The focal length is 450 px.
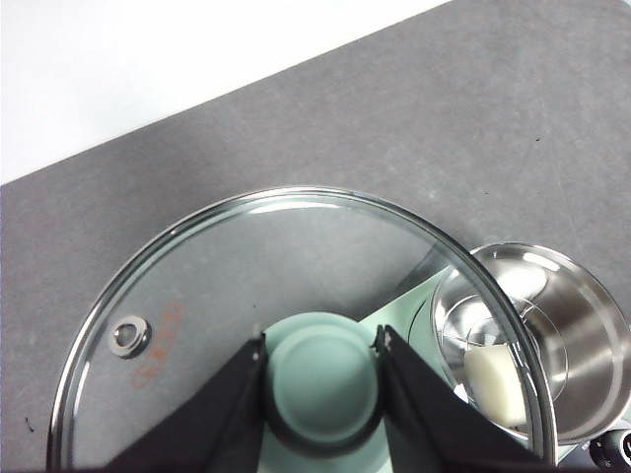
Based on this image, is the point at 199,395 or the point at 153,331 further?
the point at 153,331

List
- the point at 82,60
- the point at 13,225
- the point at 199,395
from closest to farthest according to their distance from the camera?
the point at 199,395 → the point at 82,60 → the point at 13,225

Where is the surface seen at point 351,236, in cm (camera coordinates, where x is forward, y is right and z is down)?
(50.0, 3.2, -0.1)

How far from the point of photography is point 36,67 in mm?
441

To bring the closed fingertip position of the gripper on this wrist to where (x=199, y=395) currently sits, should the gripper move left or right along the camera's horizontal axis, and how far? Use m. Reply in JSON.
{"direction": "left", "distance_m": 0.025}

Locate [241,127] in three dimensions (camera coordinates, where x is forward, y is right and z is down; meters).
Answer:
(0.600, -0.110, -0.147)

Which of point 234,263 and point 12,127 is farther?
point 12,127

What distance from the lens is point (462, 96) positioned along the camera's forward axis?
650 mm

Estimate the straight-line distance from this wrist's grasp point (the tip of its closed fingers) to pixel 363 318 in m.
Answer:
0.33

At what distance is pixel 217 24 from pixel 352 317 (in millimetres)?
371

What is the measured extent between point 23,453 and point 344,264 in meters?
0.35

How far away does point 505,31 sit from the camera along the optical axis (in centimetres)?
72.2

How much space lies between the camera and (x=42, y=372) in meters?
0.44

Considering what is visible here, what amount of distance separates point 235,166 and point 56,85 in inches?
8.10

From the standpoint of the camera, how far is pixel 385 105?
0.63 metres

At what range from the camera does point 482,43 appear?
2.314 ft

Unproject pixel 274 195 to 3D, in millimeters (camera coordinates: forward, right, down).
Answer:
(170, -18, -16)

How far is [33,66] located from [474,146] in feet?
1.70

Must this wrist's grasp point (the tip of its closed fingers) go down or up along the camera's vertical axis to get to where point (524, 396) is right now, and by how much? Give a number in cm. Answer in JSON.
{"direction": "down", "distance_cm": 2.4}

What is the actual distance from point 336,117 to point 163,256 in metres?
0.50

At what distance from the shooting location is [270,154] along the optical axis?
0.58 m

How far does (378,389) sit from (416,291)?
34.8cm

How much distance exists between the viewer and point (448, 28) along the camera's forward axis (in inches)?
28.37

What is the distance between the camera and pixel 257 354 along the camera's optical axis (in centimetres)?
10.5

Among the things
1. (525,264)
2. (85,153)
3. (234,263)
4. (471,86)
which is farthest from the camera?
(471,86)

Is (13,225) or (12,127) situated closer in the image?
(12,127)

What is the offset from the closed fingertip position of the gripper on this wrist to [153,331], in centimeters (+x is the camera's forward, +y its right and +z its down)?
(2.1, -5.5, 0.1)
